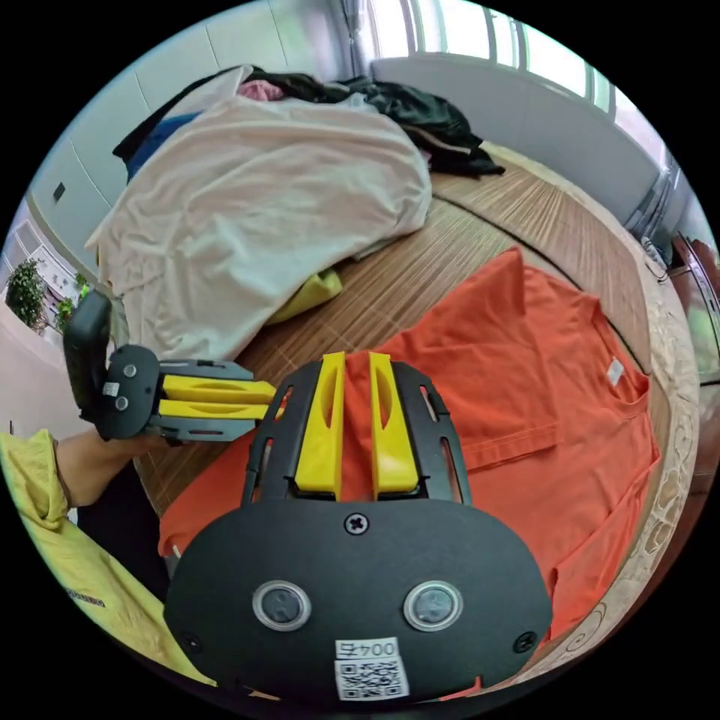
Distance from the spot at pixel <289, 211> to the spot at pixel <424, 186>, in cm? Round it.

24cm

Which one's nearer, the spot at pixel <459, 271> or the spot at pixel <205, 518>?

The spot at pixel <205, 518>

Estimate the camera's range to the spot at pixel <289, 211>. Use cm. Round it.

23cm

closer to camera: the spot at pixel <487, 491> or the spot at pixel <424, 186>?

The spot at pixel <487, 491>

please estimate depth for the spot at pixel <352, 383>
Use cm. Round it.

22cm

